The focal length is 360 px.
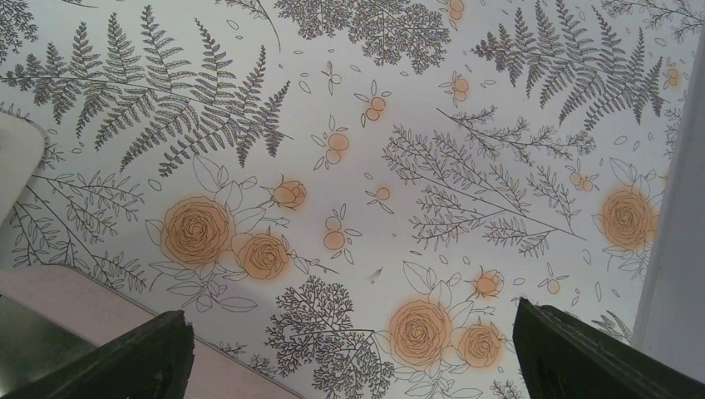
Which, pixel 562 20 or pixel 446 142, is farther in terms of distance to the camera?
pixel 562 20

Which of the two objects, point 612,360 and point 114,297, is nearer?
point 612,360

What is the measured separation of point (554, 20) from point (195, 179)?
27.6 centimetres

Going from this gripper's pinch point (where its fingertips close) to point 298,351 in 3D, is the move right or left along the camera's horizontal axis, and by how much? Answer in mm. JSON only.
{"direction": "left", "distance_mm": 34}

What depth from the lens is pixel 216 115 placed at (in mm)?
215

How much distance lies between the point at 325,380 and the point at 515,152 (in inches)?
7.55

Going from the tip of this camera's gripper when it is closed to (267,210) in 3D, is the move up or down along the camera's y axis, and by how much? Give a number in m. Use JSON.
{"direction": "up", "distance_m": 0.029}

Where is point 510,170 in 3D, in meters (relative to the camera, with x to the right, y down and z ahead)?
(0.106, -0.022, 0.243)

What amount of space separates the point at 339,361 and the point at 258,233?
89 mm

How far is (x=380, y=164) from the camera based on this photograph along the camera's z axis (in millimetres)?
228

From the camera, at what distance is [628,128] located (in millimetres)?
263

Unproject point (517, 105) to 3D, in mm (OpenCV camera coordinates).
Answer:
(115, -68, 250)

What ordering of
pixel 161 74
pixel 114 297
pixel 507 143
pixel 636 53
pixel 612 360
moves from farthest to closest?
1. pixel 636 53
2. pixel 507 143
3. pixel 161 74
4. pixel 114 297
5. pixel 612 360

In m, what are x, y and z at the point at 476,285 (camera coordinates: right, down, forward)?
(0.079, 0.053, 0.229)

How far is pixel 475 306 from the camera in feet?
0.747

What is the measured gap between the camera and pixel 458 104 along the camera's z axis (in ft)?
0.795

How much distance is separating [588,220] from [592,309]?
0.199 ft

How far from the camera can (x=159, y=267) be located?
0.655 ft

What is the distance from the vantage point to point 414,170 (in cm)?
23.1

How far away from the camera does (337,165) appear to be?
223mm

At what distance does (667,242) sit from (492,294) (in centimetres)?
14.4

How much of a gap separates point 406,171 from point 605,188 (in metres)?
0.149

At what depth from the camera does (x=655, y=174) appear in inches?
10.31

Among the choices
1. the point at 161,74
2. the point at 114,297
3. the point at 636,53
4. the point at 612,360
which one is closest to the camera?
the point at 612,360

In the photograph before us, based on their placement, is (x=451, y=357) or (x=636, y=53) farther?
(x=636, y=53)

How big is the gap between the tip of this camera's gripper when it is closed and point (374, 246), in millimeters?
127

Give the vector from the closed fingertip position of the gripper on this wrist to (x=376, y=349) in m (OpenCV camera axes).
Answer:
(0.011, 0.054, 0.119)
